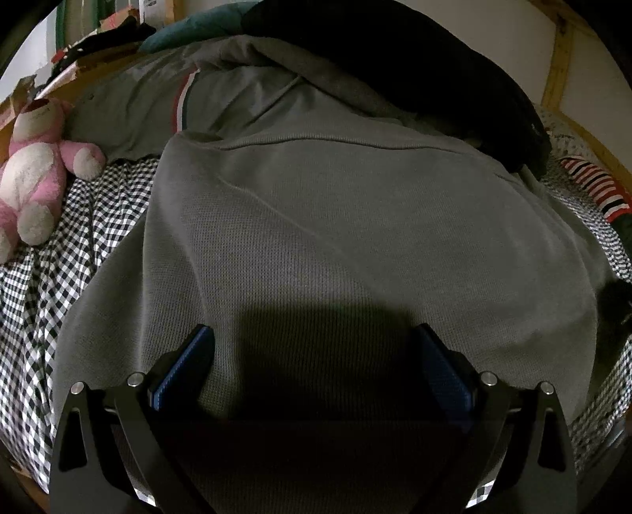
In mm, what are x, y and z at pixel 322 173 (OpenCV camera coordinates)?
(6, -61, 158)

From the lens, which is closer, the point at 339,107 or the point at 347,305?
the point at 347,305

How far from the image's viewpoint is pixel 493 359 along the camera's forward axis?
0.317ft

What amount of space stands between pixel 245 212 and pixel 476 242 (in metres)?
0.149

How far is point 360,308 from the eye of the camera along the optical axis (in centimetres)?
10.9

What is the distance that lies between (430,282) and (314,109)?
0.920ft

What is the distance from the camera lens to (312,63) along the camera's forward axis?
25.1 cm

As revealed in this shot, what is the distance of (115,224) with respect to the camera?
195mm

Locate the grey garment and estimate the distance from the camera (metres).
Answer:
[335,221], 0.142 metres

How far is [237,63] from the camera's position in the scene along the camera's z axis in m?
0.269

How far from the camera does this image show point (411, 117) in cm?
29.2

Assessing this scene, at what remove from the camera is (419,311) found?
11.6cm

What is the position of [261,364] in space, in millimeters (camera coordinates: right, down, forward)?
(-23, 45, 98)

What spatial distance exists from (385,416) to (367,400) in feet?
0.038

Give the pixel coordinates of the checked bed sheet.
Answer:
(79, 237)

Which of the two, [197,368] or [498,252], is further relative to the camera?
[498,252]

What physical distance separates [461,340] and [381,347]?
4.7cm

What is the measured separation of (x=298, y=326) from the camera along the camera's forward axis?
105 millimetres

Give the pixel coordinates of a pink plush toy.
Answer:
(35, 170)

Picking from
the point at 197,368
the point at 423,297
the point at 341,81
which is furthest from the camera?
the point at 341,81
